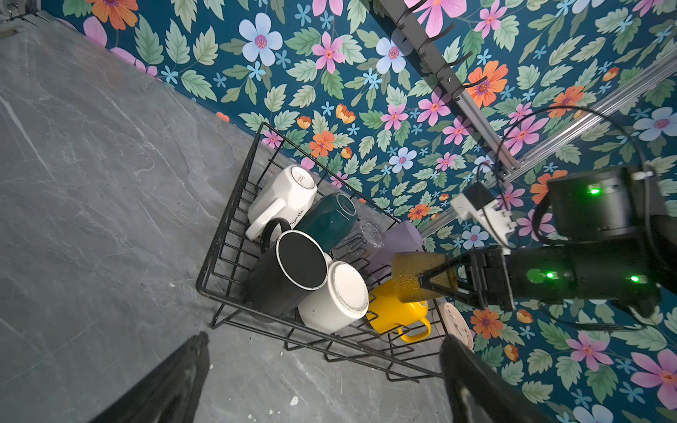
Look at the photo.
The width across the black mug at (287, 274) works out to eighty-eight millimetres.
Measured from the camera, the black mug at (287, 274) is two hundred sixty-seven millimetres away.
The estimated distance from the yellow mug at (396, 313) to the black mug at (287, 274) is two hundred fifty-one millimetres.
